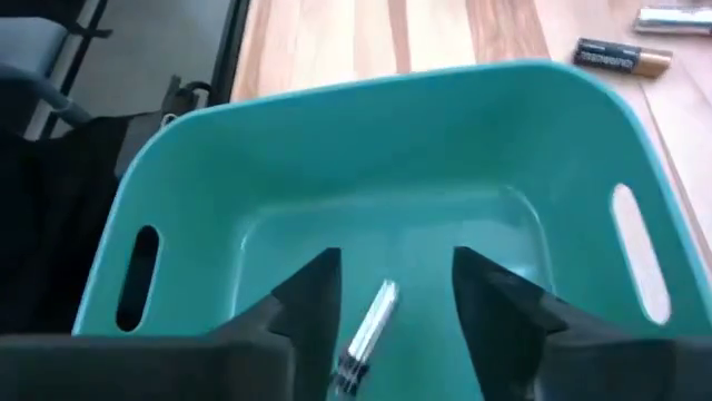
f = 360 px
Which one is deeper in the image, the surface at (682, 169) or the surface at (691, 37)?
the surface at (691, 37)
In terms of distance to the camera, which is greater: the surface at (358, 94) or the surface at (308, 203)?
the surface at (308, 203)
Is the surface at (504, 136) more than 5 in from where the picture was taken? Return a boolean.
true
